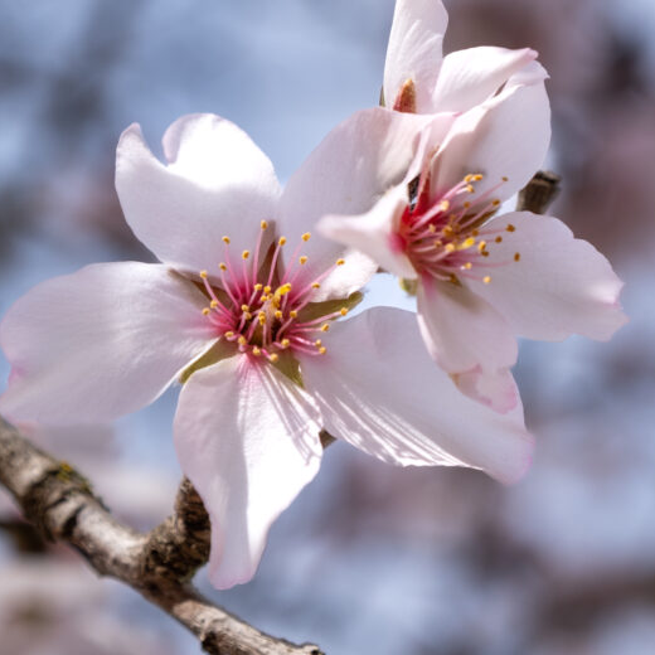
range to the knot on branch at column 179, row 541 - 12 centimetres
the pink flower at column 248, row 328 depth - 13 centimetres
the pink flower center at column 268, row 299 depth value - 13 centimetres
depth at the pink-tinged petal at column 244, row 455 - 12 centimetres
